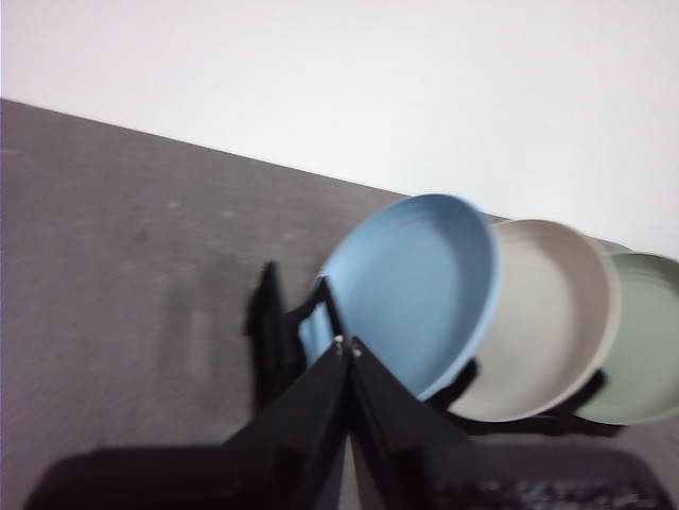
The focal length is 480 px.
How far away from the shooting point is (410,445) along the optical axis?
77 mm

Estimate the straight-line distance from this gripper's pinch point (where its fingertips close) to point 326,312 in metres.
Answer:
0.286

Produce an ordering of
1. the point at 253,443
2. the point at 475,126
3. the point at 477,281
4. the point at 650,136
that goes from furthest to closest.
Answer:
the point at 650,136, the point at 475,126, the point at 477,281, the point at 253,443

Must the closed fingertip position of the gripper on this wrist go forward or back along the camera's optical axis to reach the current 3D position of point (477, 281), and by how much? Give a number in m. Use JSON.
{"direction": "forward", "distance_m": 0.234}

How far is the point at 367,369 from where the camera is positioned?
0.357ft

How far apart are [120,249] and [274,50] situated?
15.40 inches

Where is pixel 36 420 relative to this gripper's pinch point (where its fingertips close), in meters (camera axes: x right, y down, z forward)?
(-0.203, 0.081, 0.183)

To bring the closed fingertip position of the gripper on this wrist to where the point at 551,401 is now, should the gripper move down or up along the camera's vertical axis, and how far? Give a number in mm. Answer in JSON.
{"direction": "down", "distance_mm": 85}

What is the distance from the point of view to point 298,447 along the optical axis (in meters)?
0.076

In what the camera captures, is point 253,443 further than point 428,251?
No

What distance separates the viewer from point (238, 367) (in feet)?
1.363

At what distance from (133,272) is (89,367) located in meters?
0.124

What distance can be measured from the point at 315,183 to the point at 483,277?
493 millimetres

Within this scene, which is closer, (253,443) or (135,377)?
(253,443)

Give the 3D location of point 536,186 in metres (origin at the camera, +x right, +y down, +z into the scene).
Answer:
(0.384, -0.141, 0.984)

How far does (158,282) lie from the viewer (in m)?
0.467

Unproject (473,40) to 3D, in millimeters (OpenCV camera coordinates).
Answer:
(199, -339, 765)

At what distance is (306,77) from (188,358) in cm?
50.4

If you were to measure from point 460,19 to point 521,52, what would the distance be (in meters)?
0.126

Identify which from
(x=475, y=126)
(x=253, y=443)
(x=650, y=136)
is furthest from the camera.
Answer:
(x=650, y=136)

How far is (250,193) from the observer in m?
0.692

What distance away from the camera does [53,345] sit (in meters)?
0.366

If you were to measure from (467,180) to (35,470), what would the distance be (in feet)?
2.682

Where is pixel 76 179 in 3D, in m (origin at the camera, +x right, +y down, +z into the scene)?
(-0.315, -0.089, 0.564)

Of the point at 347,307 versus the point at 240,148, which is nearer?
the point at 347,307

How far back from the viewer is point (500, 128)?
87.8 centimetres

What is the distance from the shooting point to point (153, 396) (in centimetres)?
36.2
